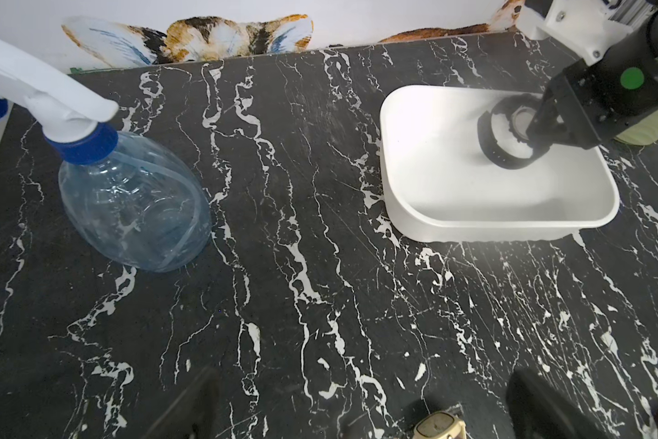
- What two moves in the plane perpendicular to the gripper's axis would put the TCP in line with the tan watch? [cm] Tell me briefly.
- Roughly 5.7 centimeters right and 15.9 centimeters down.
